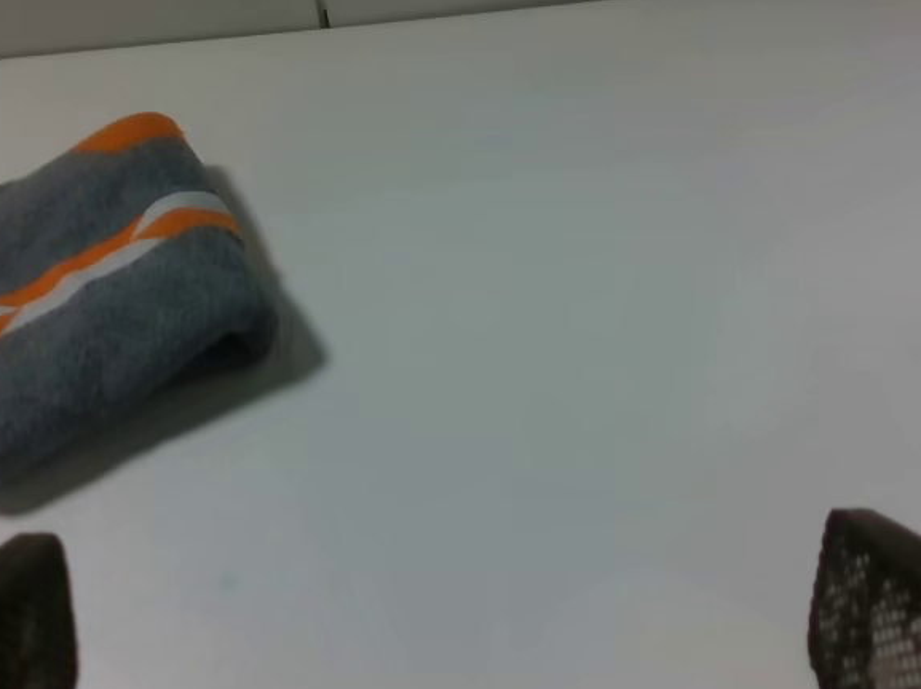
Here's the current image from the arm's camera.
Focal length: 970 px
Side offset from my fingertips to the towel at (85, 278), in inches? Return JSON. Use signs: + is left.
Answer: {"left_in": 6.1}
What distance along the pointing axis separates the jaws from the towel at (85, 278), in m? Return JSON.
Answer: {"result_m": 0.364}
